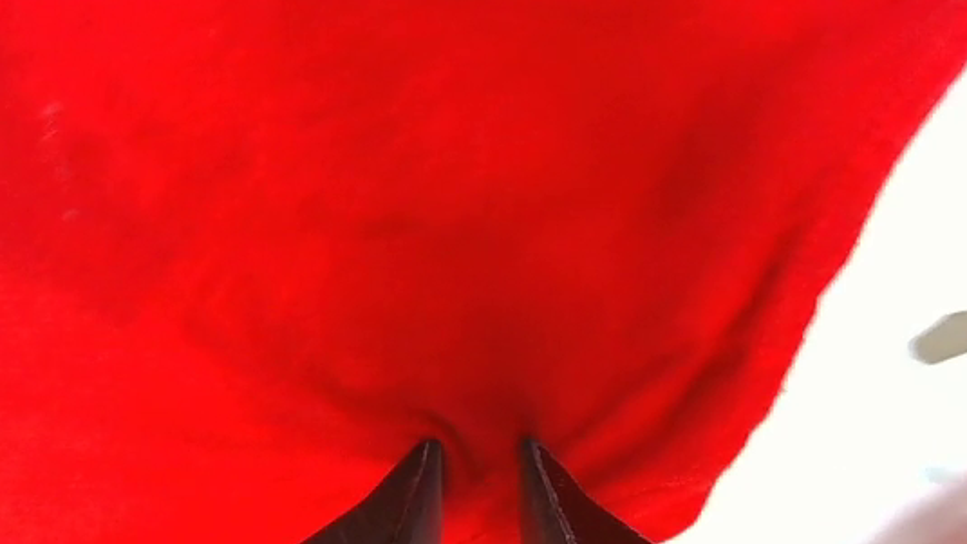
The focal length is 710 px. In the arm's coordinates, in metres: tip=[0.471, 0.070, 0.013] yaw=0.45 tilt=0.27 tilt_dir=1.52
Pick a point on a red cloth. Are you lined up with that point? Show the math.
Red cloth: at (272, 203)
Spot straight below the gripper: (477, 449)
Offset right in the picture: about -0.032 m
Offset up in the picture: about 0.059 m
Picture right, in the arm's axes = (cos(yaw), sin(yaw)) = (cos(0.45), sin(0.45)) = (0.900, 0.435)
Picture up, in the arm's axes = (-sin(yaw), cos(yaw)) = (-0.435, 0.900)
Move = offset right * picture right + offset up * picture up = -0.032 * (0.900, 0.435) + 0.059 * (-0.435, 0.900) = (-0.054, 0.039) m
New position = tip + move = (0.471, 0.070) + (-0.054, 0.039) = (0.417, 0.109) m
Distance to move = sqrt((-0.054)^2 + 0.039^2) = 0.067 m
Lined up (within 0.02 m)? 0.067 >= 0.02, so no
